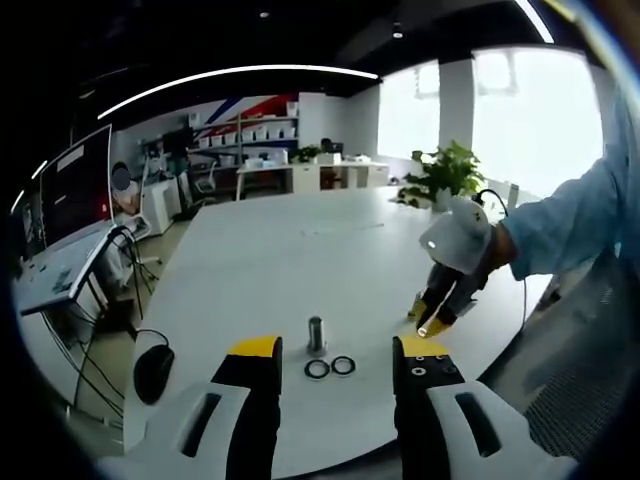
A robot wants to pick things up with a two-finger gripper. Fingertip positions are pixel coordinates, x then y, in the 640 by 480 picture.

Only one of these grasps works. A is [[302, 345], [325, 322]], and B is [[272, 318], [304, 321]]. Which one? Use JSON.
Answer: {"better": "A", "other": "misses"}

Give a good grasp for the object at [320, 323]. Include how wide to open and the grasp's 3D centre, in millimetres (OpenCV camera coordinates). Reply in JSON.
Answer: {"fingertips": [[299, 334], [335, 336]], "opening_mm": 50, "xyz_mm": [-24, 128, 278]}

